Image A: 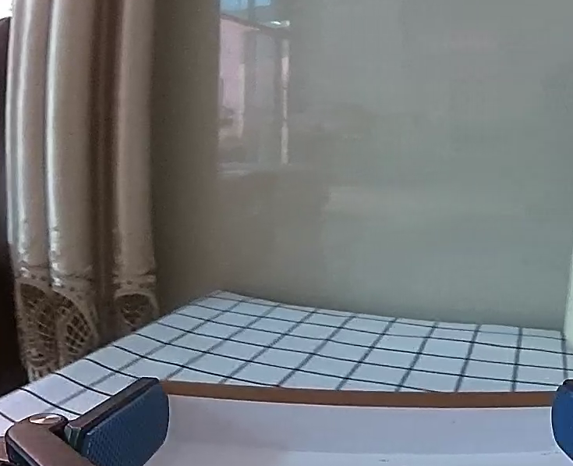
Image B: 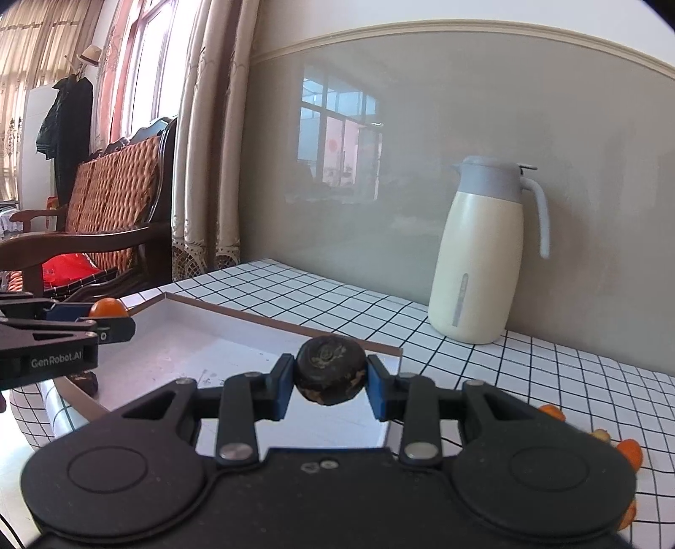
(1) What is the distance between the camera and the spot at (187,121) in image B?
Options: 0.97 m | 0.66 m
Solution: 0.66 m
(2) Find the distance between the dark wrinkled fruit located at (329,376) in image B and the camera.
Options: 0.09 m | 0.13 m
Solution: 0.13 m
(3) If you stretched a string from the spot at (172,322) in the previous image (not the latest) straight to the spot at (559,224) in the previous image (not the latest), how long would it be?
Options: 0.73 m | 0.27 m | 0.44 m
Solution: 0.44 m
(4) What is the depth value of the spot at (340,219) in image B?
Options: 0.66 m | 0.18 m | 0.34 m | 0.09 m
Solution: 0.66 m
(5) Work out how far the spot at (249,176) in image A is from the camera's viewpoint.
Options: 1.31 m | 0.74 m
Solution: 0.74 m
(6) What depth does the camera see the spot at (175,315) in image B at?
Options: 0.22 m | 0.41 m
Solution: 0.41 m
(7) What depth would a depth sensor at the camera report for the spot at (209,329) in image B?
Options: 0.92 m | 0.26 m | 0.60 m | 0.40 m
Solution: 0.40 m
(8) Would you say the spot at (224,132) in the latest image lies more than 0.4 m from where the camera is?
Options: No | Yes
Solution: Yes
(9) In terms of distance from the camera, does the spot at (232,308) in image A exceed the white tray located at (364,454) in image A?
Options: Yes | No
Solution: Yes
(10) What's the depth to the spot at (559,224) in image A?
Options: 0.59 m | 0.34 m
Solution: 0.59 m
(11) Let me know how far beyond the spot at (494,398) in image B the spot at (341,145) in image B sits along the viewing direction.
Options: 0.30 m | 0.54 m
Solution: 0.54 m
